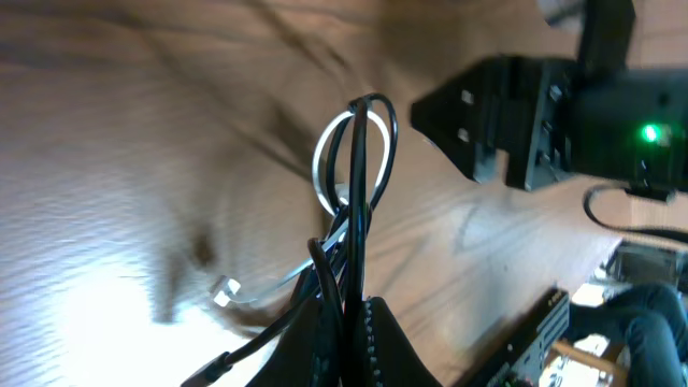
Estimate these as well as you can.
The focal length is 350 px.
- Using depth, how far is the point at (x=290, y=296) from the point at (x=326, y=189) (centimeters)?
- 7.8 centimeters.
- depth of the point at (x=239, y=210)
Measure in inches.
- 8.3 inches.
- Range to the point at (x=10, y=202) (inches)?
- 5.8 inches.
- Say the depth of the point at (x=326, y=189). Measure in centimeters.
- 24.7 centimeters.
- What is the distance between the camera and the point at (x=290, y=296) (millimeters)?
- 243 millimeters.
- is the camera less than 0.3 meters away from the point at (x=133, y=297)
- Yep.
